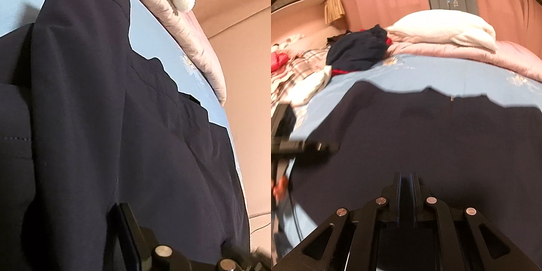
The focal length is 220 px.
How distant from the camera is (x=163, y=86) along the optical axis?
0.288 meters

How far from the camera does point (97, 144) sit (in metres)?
0.110

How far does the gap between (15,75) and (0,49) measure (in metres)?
0.021

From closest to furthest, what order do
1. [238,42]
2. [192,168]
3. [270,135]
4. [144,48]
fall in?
[192,168] < [144,48] < [270,135] < [238,42]

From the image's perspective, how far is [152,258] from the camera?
0.074 meters

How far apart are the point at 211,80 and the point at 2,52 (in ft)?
2.912

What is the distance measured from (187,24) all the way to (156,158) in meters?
0.662

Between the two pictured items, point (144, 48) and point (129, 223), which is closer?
point (129, 223)

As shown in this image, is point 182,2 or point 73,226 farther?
point 182,2

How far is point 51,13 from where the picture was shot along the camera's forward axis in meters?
0.118

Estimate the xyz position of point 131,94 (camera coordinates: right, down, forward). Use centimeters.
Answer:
(-0.3, -3.8, 20.5)

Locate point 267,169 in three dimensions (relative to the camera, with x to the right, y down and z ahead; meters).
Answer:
(0.736, 0.163, 1.056)

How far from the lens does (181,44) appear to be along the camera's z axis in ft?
2.323

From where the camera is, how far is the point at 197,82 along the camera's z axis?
2.131 feet

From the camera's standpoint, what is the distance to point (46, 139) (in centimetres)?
8.6

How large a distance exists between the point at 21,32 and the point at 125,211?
0.126m

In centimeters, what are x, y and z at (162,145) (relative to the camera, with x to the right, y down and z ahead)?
(2.5, 0.9, 20.9)

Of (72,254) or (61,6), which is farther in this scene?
(61,6)

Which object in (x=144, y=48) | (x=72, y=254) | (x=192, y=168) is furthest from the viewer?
(x=144, y=48)

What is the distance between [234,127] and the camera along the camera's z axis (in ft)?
4.143

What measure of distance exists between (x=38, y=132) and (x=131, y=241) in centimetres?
6.0

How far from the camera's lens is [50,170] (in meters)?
0.083

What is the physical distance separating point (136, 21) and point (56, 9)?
1.011ft
